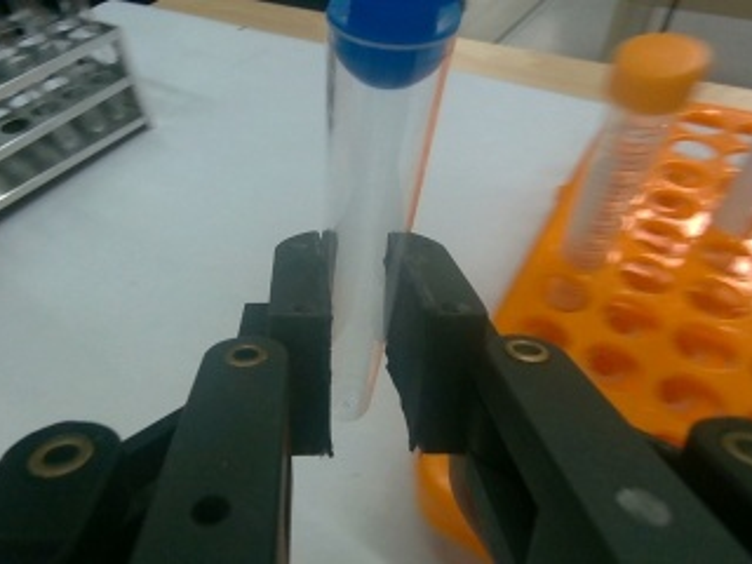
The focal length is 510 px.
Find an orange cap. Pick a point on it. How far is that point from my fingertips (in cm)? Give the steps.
Where the fingertips would meet: pixel (359, 311), depth: about 11.2 cm
Orange cap: pixel (661, 59), depth: about 12.6 cm
Forward = object depth - fingertip depth = 12.6 - 11.2 = 1.4 cm
Right of the fingertips: about 7.7 cm
Down from the fingertips: about -6.2 cm
Straight-line distance = sqrt(forward^2 + right^2 + down^2) = sqrt(1.4^2 + 7.7^2 + (-6.2)^2) = 10.0 cm
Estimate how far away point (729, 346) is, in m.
0.163
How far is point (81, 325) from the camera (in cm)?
25.8
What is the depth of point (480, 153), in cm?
32.2
